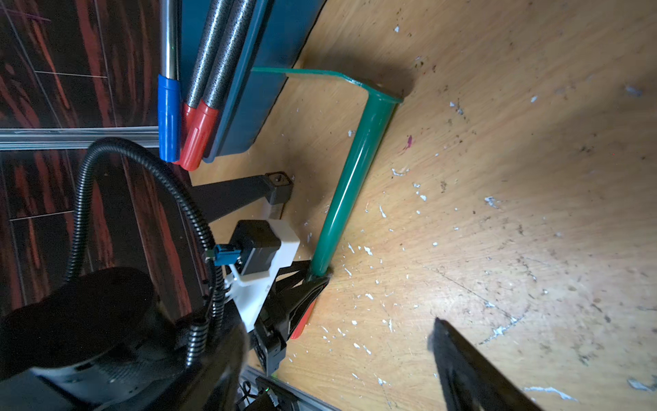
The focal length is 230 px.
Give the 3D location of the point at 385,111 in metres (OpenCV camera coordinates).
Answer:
(0.042, -0.068, 0.184)

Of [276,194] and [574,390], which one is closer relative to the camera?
[574,390]

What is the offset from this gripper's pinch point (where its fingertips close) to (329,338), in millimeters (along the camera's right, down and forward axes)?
(-5, 126, 226)

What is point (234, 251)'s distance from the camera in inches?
6.62

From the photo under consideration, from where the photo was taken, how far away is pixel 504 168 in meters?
0.144

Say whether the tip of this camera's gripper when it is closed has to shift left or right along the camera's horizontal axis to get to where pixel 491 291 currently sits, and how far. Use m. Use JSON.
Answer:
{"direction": "right", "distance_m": 0.111}

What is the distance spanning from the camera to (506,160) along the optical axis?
0.467 feet

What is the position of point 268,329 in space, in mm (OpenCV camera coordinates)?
(-60, 111, 216)

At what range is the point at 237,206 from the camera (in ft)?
0.894

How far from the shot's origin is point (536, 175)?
13.4 cm

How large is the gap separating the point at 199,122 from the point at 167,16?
0.363ft

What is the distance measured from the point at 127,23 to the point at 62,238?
54.2 centimetres

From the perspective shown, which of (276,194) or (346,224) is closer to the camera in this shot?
(346,224)

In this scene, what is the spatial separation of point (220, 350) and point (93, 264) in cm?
83.5

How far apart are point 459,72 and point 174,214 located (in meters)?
0.888

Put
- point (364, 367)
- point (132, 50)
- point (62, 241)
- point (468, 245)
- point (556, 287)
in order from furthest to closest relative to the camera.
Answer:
point (62, 241), point (132, 50), point (364, 367), point (468, 245), point (556, 287)

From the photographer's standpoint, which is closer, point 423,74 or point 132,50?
point 423,74

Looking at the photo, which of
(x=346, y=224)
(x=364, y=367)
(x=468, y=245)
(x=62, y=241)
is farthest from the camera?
(x=62, y=241)

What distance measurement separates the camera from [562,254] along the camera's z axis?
13.1 centimetres

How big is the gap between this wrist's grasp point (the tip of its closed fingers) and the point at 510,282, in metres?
0.130

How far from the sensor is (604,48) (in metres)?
0.108

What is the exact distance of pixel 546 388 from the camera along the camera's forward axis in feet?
0.484

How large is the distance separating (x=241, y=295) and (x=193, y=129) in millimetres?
238

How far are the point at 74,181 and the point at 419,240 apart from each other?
94.5cm

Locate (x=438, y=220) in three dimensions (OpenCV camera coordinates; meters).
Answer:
(0.083, 0.012, 0.180)

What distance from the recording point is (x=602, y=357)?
12.6 centimetres

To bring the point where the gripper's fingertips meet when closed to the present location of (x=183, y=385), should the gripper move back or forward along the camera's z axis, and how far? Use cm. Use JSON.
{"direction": "back", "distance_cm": 3.0}
